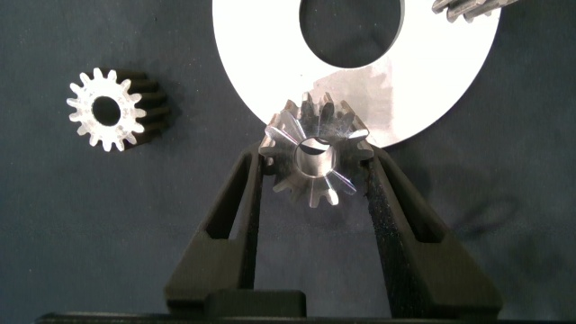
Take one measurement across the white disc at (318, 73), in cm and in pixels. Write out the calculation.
True span ≈ 12.9 cm
Edge pixels: (228, 73), (476, 73)
Span in pixels = 476 - 228 = 248 px
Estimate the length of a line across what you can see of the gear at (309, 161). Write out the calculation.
True span ≈ 4.3 cm
Edge pixels: (291, 199), (337, 104)
Span in pixels = √((337 - 291)² + (199 - 104)²) = 106 px
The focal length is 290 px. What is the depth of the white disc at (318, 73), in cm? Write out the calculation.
Depth = focal length × true span / span in pixels = 290 × 12.9 / 248 = 15.1 cm
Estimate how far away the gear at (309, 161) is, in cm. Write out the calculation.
Depth = focal length × true span / span in pixels = 290 × 4.3 / 106 = 11.8 cm
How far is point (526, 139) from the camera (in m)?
0.16
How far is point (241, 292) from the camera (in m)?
0.06
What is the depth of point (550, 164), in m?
0.16
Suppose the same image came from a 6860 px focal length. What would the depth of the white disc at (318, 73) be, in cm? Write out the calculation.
Depth = focal length × true span / span in pixels = 6860 × 12.9 / 248 = 356.8 cm
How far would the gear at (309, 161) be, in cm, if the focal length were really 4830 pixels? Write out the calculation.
Depth = focal length × true span / span in pixels = 4830 × 4.3 / 106 = 195.9 cm
